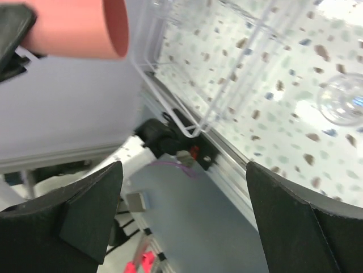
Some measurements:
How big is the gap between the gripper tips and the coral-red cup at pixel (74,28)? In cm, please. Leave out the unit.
15.2
